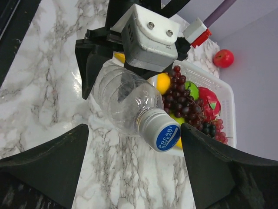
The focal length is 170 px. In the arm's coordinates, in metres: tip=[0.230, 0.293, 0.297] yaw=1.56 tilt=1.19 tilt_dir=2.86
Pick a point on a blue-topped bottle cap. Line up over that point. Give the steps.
Blue-topped bottle cap: at (160, 130)
Spot straight below the gripper: (68, 140)
Gap right in the picture ≈ 0.011 m
Gap up in the picture ≈ -0.003 m
Picture right, in the arm's axes = (cos(yaw), sin(yaw)) = (cos(1.56), sin(1.56)) = (0.011, 1.000)
Picture up, in the arm's axes = (-sin(yaw), cos(yaw)) = (-1.000, 0.011)
Move = gap right × picture right + gap up × picture up = 0.011 × (0.011, 1.000) + (-0.003) × (-1.000, 0.011) = (0.003, 0.011) m
New position = tip + move = (0.230, 0.293) + (0.003, 0.011) = (0.233, 0.304) m
Length of the move = √(0.003² + 0.011²) = 0.011 m
Lined up to begin with (within 0.02 m)? 0.011 < 0.02, so yes
